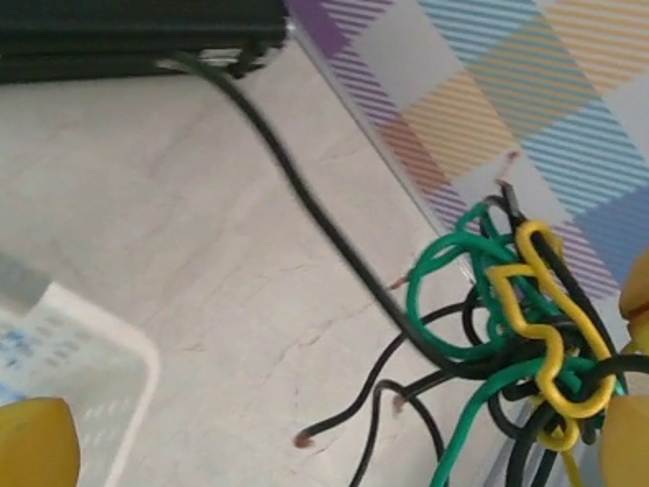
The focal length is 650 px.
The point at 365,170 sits 57.2 cm from the camera.
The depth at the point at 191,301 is 42.8 cm.
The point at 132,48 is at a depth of 40.5 cm.
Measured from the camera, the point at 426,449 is 50.5 cm away.
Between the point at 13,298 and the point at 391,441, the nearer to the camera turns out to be the point at 13,298.
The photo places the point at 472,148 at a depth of 62.7 cm.
